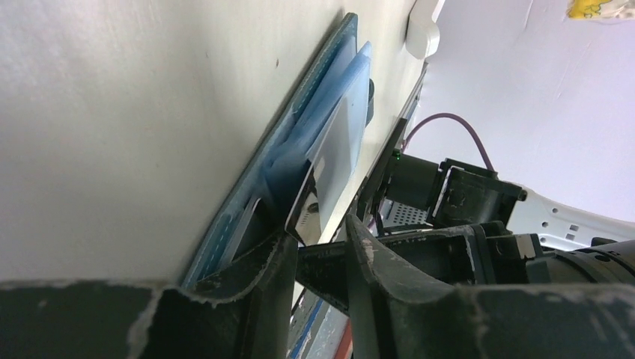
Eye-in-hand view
<question>Of the point at 221,243 and the credit card at pixel 333,157, which lies nearer to the camera?</question>
<answer>point at 221,243</answer>
<question>How big is the depth gap between the point at 271,154 and the point at 178,227? Measure in inches.</question>
<answer>1.2</answer>
<question>Camera distance of the point at 361,247? Measure in inches.</question>
<answer>3.9</answer>
<question>How far is the point at 221,243 from the point at 363,329? Measure in inches.</question>
<answer>1.9</answer>
